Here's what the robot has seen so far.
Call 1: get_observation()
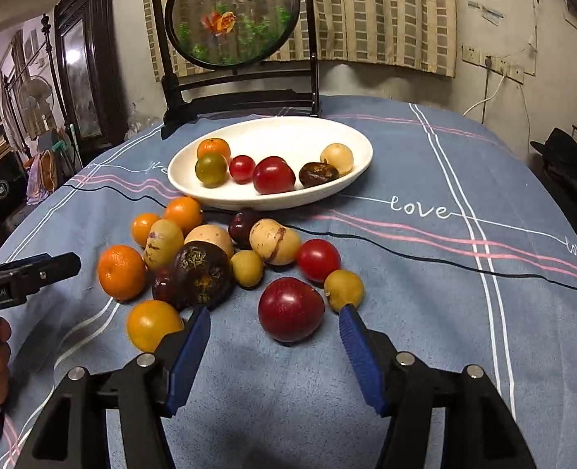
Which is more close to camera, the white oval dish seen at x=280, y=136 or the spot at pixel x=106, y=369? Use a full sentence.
Weighing the white oval dish seen at x=280, y=136 against the spot at pixel x=106, y=369 for camera distance, the nearer is the spot at pixel x=106, y=369.
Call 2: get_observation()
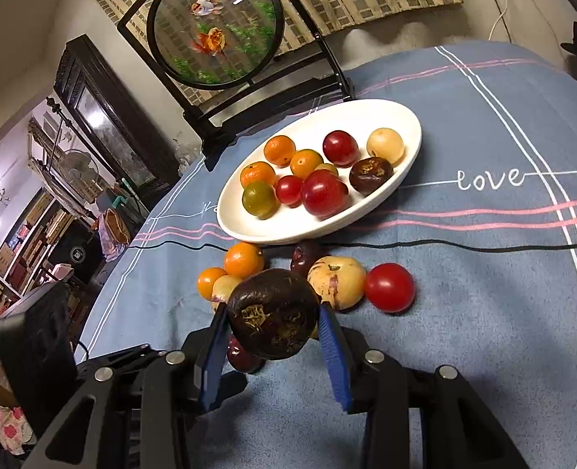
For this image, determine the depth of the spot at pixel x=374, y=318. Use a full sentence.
The spot at pixel x=374, y=318 has a depth from the camera of 0.154 metres.
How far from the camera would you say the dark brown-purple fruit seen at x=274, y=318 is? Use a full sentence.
By my estimate, the dark brown-purple fruit seen at x=274, y=318 is 0.106 metres from the camera.
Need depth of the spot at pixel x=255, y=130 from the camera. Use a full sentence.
From the viewpoint of this photo, the spot at pixel x=255, y=130 is 0.563 metres away.
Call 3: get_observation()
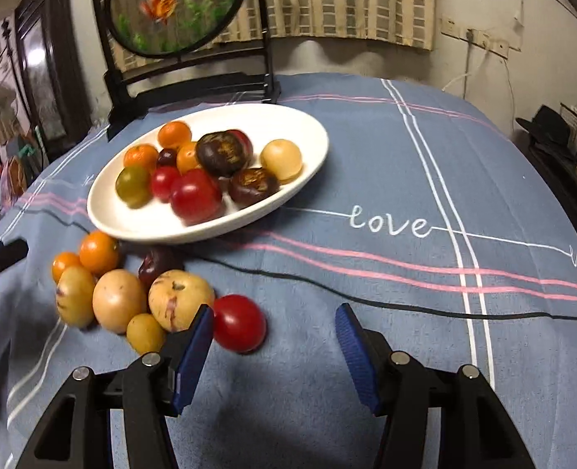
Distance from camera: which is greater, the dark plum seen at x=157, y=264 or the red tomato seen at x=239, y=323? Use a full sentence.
From the camera's viewpoint, the farther of the dark plum seen at x=157, y=264 and the red tomato seen at x=239, y=323 is the dark plum.
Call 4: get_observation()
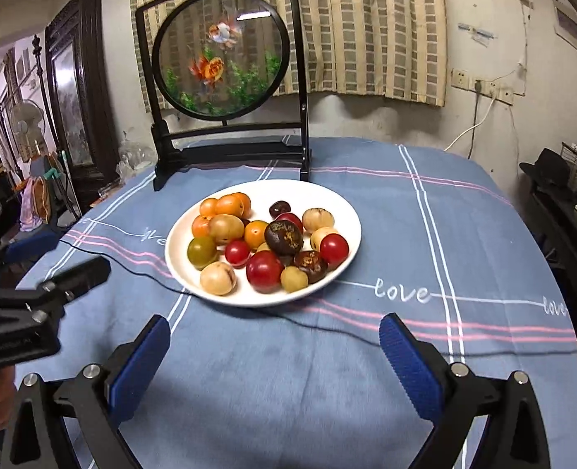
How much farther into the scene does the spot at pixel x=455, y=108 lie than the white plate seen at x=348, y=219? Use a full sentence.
Seen from the camera, the spot at pixel x=455, y=108 lies further off than the white plate seen at x=348, y=219 by about 0.496 metres.
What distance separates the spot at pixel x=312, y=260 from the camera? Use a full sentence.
The camera depth at the spot at pixel x=312, y=260 is 0.274 metres.
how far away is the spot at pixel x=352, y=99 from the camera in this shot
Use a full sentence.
The distance between the camera and the spot at pixel x=352, y=99 comes out to 0.963 metres.
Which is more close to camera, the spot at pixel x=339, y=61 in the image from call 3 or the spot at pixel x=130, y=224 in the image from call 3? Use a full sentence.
In the depth comparison of the spot at pixel x=339, y=61 in the image from call 3 and the spot at pixel x=130, y=224 in the image from call 3, the closer one is the spot at pixel x=130, y=224 in the image from call 3.
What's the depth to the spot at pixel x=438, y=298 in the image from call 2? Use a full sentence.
The depth of the spot at pixel x=438, y=298 in the image from call 2 is 0.136 metres.
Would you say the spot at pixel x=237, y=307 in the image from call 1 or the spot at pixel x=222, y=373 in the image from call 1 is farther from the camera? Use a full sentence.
Between the spot at pixel x=237, y=307 in the image from call 1 and the spot at pixel x=222, y=373 in the image from call 1, the greater distance from the camera belongs to the spot at pixel x=237, y=307 in the image from call 1.
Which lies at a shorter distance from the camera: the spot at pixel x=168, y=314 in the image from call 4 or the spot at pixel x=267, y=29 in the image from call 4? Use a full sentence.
Between the spot at pixel x=168, y=314 in the image from call 4 and the spot at pixel x=267, y=29 in the image from call 4, the one that comes first in depth is the spot at pixel x=168, y=314 in the image from call 4.
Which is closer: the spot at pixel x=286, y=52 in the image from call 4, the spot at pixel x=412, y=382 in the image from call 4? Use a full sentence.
Looking at the spot at pixel x=286, y=52 in the image from call 4 and the spot at pixel x=412, y=382 in the image from call 4, the camera sits closer to the spot at pixel x=412, y=382 in the image from call 4.
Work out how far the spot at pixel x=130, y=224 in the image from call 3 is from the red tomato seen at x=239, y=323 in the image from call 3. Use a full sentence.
A string stretched from the spot at pixel x=130, y=224 in the image from call 3 to the red tomato seen at x=239, y=323 in the image from call 3 would measure 0.157 metres.
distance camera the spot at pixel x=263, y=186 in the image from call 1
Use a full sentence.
The photo places the spot at pixel x=263, y=186 in the image from call 1 at a depth of 0.239 metres.
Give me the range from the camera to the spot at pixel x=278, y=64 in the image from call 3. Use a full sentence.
The distance between the lens and the spot at pixel x=278, y=64 in the image from call 3 is 0.894 metres.
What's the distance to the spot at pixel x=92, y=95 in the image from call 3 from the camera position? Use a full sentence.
The distance between the lens and the spot at pixel x=92, y=95 in the image from call 3 is 1.047 metres.
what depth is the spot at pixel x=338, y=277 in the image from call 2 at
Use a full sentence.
The camera depth at the spot at pixel x=338, y=277 in the image from call 2 is 0.156 metres.
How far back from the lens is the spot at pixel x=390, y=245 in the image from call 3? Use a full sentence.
Seen from the camera, the spot at pixel x=390, y=245 in the image from call 3 lies at a depth of 0.172 metres.
